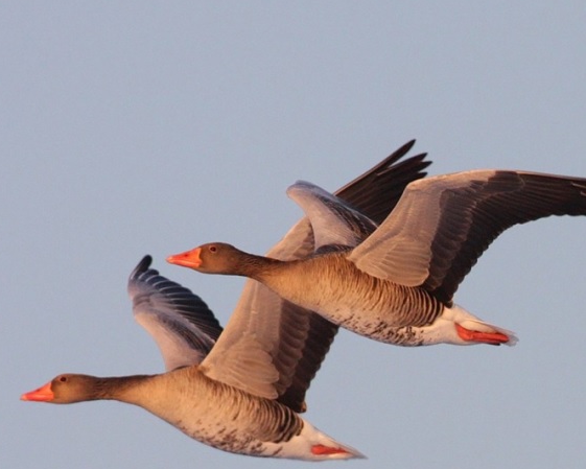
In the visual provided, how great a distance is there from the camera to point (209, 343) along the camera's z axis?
23.0 m

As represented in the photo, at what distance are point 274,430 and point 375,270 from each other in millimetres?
2253

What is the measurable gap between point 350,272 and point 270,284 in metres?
0.95

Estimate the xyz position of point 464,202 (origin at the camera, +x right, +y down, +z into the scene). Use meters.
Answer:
(1.93, -0.37, 19.85)

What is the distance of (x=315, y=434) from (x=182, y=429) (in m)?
1.76

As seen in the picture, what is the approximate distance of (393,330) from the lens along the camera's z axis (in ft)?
66.3

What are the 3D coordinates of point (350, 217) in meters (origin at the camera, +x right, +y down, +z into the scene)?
(0.71, -0.21, 21.88)

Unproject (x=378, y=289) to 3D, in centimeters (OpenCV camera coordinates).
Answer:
(98, 63, 2010)

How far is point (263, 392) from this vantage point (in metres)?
20.8

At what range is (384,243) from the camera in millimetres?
19960

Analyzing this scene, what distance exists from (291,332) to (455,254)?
2305 millimetres

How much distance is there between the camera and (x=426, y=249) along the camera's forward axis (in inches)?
795

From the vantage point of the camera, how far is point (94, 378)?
2061cm

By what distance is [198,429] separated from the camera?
1987 cm

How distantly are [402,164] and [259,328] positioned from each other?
4.17m

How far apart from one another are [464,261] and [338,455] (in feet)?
8.98

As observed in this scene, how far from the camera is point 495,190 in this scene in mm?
19787

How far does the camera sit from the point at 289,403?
21029 mm
